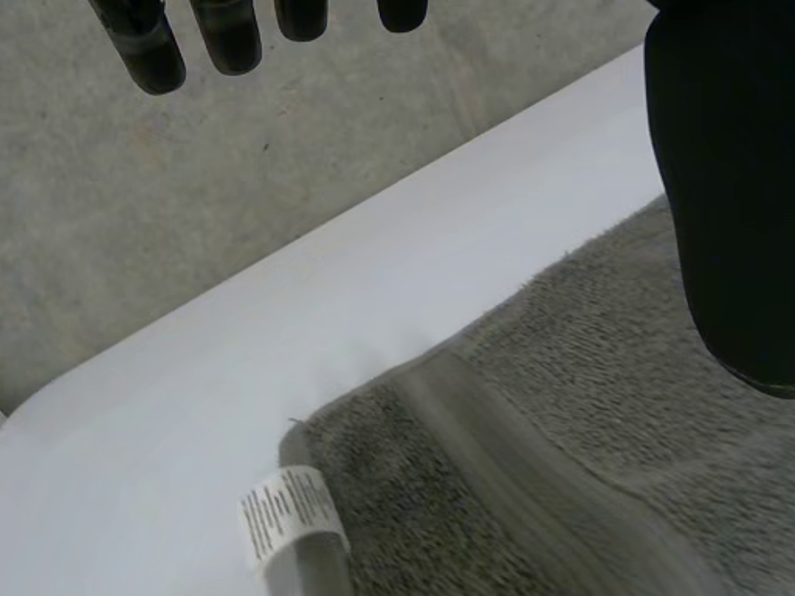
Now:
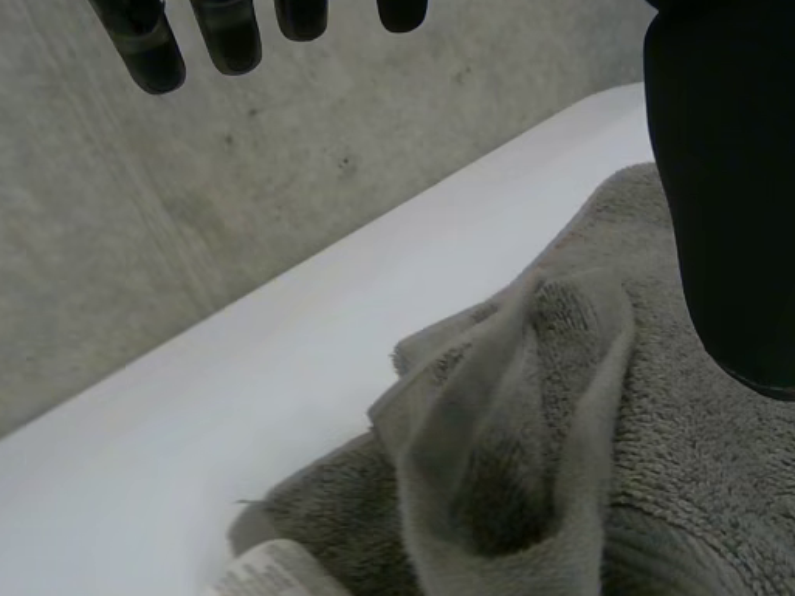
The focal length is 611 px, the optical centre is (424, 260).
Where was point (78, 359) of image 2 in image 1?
[368, 168]
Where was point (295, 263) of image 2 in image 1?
[549, 93]
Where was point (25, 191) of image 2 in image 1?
[332, 14]
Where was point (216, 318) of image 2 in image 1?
[481, 139]
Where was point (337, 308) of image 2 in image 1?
[610, 127]
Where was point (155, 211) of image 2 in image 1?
[433, 36]
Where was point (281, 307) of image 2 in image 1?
[548, 128]
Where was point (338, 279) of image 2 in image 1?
[603, 103]
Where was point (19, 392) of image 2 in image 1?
[326, 191]
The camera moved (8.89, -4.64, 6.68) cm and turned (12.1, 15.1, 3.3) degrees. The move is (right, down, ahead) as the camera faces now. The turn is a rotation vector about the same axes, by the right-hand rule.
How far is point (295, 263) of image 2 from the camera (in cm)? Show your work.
Match in image 1: (549, 93)
Lens distortion: small
Without the rotation = (549, 93) rotated by (-12.1, -15.1, -3.3) degrees = (379, 226)
Parallax in x = 379 - 295 = 84 px
Pixels from centre = 379 - 424 = -45 px
Depth = (focal length * move right - pixels from centre * move ahead) / parallax = (611 * 8.89 - (-45) * 6.68) / 84 = (5431.79 - (-300.6)) / 84 = 5732.39 / 84 = 68.2 cm
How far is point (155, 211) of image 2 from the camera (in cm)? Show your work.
Match in image 1: (433, 36)
Lens distortion: small
Without the rotation = (433, 36) rotated by (-12.1, -15.1, -3.3) degrees = (263, 174)
Parallax in x = 263 - 155 = 108 px
Pixels from centre = 263 - 424 = -161 px
Depth = (focal length * move right - pixels from centre * move ahead) / parallax = (611 * 8.89 - (-161) * 6.68) / 108 = (5431.79 - (-1075.48)) / 108 = 6507.27 / 108 = 60.3 cm
